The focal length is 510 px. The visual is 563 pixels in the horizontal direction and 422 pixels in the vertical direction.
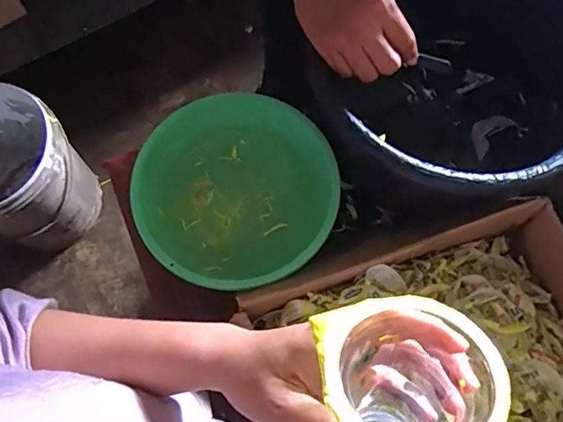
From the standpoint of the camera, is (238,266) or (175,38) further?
(175,38)

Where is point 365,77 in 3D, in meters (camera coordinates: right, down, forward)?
(0.076, -0.121, 0.460)

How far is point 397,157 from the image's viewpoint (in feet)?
1.429

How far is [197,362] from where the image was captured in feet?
0.961

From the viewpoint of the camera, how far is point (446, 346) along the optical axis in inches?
9.42

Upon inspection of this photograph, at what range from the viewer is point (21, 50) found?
130.2cm

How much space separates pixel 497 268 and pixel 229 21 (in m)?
1.166

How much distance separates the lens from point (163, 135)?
0.597 m

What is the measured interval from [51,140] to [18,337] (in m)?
0.800

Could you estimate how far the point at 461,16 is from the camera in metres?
0.576

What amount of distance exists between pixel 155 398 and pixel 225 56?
4.506ft

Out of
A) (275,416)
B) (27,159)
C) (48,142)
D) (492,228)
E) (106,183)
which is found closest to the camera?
(275,416)

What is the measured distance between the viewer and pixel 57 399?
0.265 metres

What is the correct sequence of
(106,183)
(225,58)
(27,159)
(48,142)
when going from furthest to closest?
(225,58) → (106,183) → (27,159) → (48,142)

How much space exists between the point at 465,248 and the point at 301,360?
39.0 cm

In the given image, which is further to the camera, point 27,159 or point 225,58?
point 225,58

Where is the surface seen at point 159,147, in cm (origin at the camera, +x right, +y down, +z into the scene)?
(-14.6, -7.6, 60.0)

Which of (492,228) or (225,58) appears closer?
(492,228)

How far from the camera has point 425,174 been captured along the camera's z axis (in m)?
0.432

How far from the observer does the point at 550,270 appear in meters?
0.548

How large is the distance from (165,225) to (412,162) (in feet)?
1.031

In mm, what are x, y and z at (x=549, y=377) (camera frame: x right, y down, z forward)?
(263, 163, 506)

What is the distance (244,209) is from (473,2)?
349 millimetres
